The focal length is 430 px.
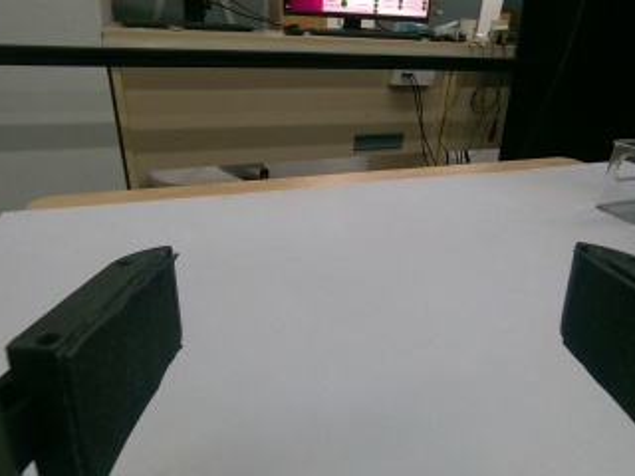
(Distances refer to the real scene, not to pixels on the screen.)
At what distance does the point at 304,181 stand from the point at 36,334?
0.517 meters

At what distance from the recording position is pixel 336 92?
1.530 m

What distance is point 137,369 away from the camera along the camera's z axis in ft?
0.255

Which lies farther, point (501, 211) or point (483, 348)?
point (501, 211)

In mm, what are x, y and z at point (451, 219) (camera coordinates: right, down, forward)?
(133, -19, 424)

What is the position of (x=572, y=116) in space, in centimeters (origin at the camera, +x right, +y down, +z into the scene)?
(79.1, -37.9, 130.9)

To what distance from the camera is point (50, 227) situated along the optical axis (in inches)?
14.82

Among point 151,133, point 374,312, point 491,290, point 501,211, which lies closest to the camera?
point 374,312

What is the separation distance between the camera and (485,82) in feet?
5.584

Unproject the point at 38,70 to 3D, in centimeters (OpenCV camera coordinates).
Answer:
(-77.5, -46.7, 120.5)

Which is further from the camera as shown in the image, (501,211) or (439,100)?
(439,100)

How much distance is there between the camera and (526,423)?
0.204m

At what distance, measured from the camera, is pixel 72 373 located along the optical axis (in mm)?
60

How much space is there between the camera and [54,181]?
134.1 centimetres

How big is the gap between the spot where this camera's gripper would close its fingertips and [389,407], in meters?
0.126

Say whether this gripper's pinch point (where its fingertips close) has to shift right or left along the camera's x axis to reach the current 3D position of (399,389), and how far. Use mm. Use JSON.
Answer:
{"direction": "right", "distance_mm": 31}

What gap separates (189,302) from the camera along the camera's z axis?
0.285 m

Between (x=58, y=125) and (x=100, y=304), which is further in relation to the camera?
(x=58, y=125)

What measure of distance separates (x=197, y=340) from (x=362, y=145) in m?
1.489

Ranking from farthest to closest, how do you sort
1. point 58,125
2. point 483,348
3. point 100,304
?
point 58,125 > point 483,348 > point 100,304

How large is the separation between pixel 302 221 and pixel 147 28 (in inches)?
51.85

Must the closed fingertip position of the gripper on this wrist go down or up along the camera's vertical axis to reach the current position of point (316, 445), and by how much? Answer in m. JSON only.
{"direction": "down", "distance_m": 0.084}

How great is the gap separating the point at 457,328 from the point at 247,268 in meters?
0.156

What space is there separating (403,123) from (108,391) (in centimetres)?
171.0

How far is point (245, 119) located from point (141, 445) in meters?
1.389

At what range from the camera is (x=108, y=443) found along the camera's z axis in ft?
0.224

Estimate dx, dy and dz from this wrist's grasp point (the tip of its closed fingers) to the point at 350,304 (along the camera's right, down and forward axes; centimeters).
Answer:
(1.0, 3.7, 17.5)
